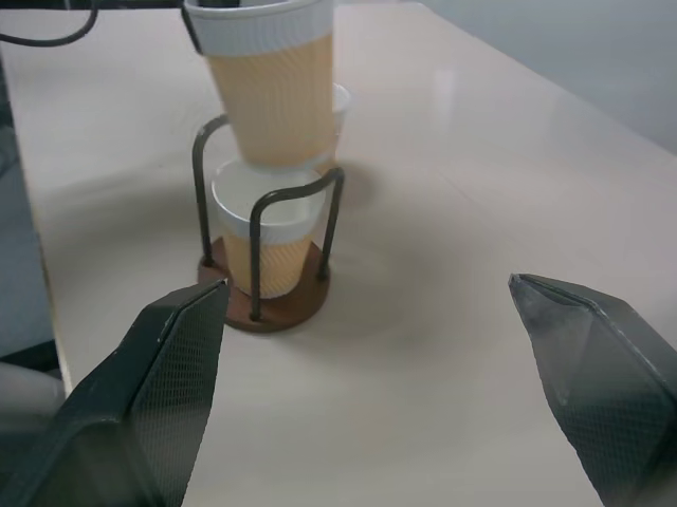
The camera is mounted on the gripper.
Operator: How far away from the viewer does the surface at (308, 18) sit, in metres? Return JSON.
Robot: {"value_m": 0.191}
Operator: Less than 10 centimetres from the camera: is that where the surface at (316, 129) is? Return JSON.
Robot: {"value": false}
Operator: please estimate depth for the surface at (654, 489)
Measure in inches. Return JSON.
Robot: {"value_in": 2.5}
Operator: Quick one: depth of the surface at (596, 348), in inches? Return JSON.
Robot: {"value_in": 2.8}
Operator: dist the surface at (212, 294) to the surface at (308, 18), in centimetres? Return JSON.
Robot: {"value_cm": 15.6}
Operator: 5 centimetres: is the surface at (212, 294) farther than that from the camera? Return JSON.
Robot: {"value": true}
